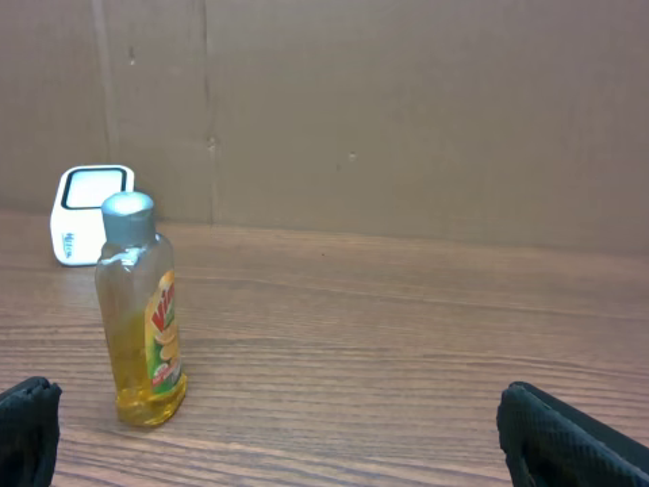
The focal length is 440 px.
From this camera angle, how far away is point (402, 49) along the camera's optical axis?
20.95 inches

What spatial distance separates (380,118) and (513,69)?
0.163 m

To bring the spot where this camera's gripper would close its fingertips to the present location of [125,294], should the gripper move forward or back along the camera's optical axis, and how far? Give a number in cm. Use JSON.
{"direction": "forward", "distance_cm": 17.2}

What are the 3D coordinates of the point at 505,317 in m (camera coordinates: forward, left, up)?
(0.473, -0.187, -0.077)

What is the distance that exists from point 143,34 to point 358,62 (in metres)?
0.272

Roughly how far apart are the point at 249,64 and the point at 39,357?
15.86 inches

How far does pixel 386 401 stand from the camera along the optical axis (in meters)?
0.349

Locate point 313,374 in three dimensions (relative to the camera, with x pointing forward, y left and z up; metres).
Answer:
(0.370, 0.010, -0.110)

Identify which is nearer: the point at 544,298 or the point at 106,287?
the point at 106,287

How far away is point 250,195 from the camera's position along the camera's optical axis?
0.619 meters

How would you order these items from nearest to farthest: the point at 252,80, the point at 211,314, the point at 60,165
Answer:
the point at 211,314
the point at 252,80
the point at 60,165

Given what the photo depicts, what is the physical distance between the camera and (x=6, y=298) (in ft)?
1.408

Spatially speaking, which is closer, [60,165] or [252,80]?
[252,80]

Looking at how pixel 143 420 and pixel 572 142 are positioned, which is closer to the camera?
pixel 143 420

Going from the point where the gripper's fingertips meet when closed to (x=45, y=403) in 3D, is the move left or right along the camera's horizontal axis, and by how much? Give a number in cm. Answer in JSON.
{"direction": "left", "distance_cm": 5.0}

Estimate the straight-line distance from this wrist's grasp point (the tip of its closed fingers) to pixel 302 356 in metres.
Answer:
0.302

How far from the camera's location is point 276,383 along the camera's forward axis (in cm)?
35.6

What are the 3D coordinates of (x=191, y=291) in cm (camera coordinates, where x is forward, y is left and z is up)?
(47.1, 14.6, -5.3)

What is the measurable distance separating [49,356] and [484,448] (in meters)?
0.356

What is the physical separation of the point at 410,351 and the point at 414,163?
277mm

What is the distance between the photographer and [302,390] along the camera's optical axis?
353mm

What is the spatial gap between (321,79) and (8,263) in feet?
1.451

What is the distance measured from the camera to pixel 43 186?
0.627 meters

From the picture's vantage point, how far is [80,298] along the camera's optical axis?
0.440 metres

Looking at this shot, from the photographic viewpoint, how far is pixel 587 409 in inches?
14.20

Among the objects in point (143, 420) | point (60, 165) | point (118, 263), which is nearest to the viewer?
point (118, 263)

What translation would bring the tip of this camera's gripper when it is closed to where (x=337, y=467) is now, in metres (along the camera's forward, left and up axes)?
(0.197, -0.016, -0.114)
